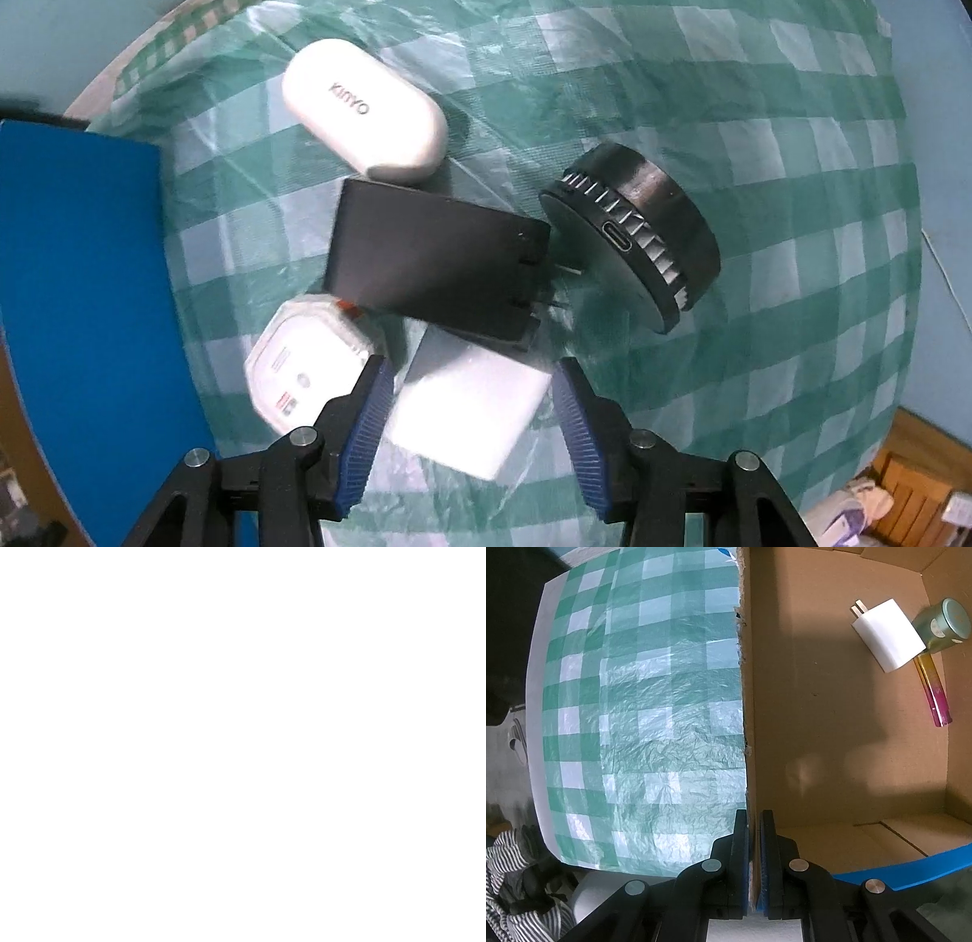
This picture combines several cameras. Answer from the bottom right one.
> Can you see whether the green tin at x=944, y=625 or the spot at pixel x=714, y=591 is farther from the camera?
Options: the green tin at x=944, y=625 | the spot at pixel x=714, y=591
the spot at pixel x=714, y=591
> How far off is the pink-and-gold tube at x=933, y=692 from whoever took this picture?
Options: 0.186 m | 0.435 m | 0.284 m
0.186 m
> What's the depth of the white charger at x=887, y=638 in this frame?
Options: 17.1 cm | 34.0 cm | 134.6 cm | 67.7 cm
17.1 cm
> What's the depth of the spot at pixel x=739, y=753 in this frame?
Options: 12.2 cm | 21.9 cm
21.9 cm
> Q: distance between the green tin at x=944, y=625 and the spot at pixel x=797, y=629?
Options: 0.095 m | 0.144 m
0.144 m
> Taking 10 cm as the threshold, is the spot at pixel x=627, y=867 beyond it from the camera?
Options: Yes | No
Yes
